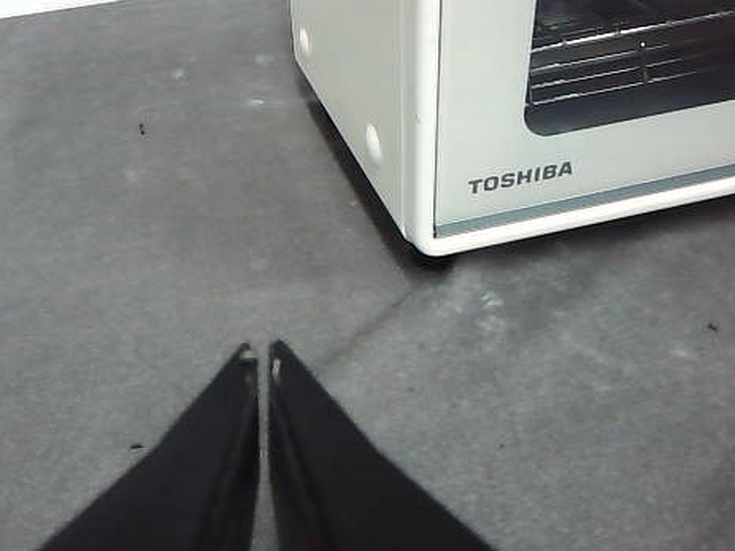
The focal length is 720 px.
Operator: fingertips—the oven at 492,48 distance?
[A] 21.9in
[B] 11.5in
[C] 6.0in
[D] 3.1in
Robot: C
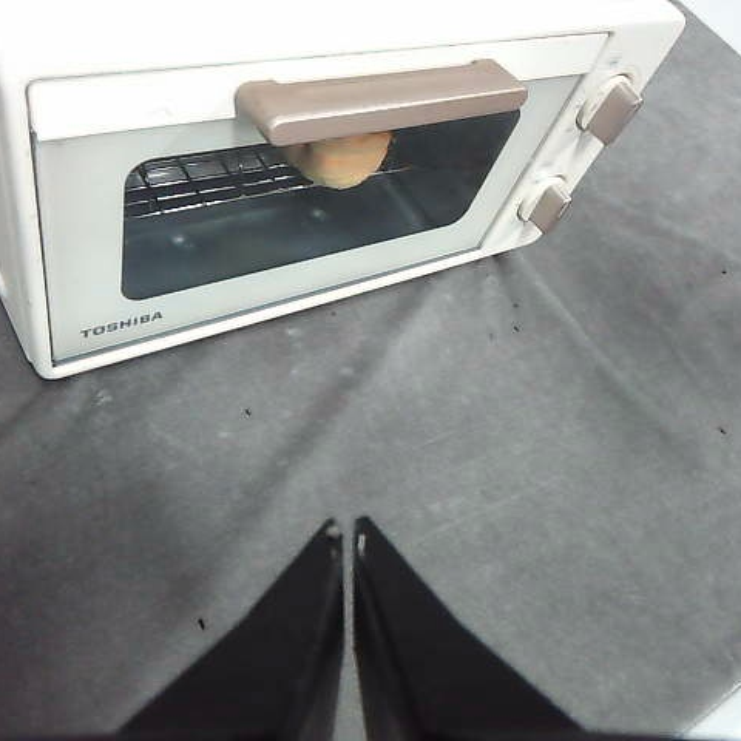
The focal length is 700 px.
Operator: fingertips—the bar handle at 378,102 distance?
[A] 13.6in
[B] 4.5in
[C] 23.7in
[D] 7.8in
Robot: D
